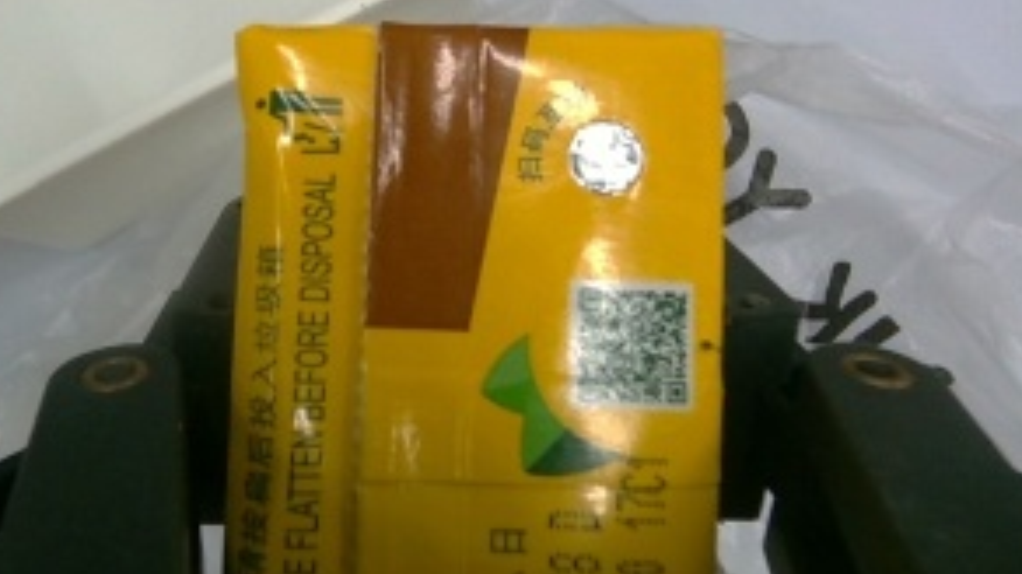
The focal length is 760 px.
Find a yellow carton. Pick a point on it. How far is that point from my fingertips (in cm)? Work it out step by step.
Where the fingertips would meet: pixel (467, 278), depth ≈ 11.2 cm
Yellow carton: pixel (477, 369), depth ≈ 7.2 cm
Ahead = object depth - fingertip depth = 7.2 - 11.2 = -4.0 cm
Right of the fingertips ≈ -0.2 cm
Down from the fingertips ≈ 0.6 cm
Distance = √(ahead² + right² + down²) = √((-4.0)² + (-0.2)² + 0.6²) = 4.0 cm
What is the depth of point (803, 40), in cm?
25.8
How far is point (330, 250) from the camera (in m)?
0.075
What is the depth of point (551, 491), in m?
0.070
